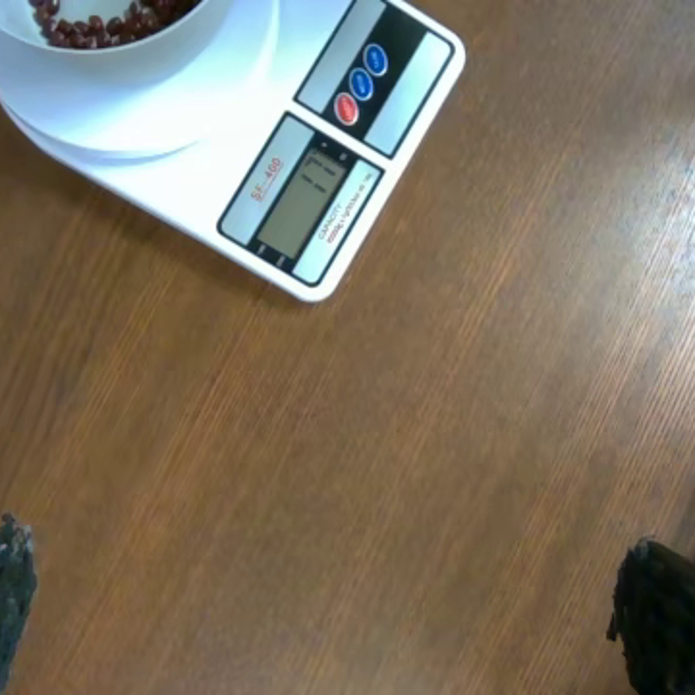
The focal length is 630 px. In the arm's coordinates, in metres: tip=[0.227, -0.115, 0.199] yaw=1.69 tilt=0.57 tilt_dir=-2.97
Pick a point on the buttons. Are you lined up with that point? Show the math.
Buttons: pixel (367, 72)
Going straight down, the gripper lands at: (347, 467)
Error right in the picture ~ 0.010 m
Error up in the picture ~ 0.191 m
Picture right, in the arm's axes = (cos(yaw), sin(yaw)) = (cos(1.69), sin(1.69)) = (-0.119, 0.993)
Picture up, in the arm's axes = (-sin(yaw), cos(yaw)) = (-0.993, -0.119)
Move = error right * picture right + error up * picture up = 0.010 * (-0.119, 0.993) + 0.191 * (-0.993, -0.119) = (-0.191, -0.013) m
Target = tip + move = (0.227, -0.115) + (-0.191, -0.013) = (0.036, -0.128) m
Distance to move = sqrt((-0.191)**2 + (-0.013)**2) = 0.191 m
Lined up (within 0.02 m)? 0.191 >= 0.02, so no
